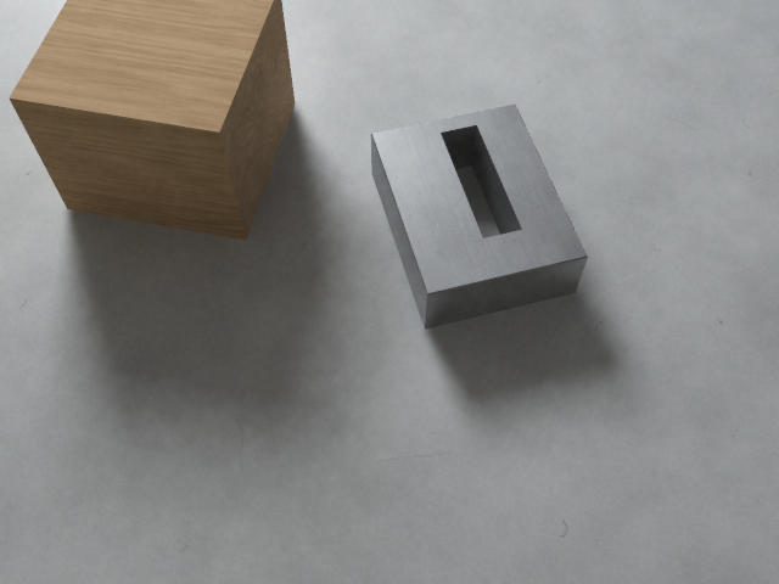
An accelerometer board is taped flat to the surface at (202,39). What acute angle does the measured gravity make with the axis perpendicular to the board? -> 0 degrees
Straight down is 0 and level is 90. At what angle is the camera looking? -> 31 degrees
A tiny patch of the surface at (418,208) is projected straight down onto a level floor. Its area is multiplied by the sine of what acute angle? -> 90 degrees
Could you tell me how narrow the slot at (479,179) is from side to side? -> 1.6 centimeters
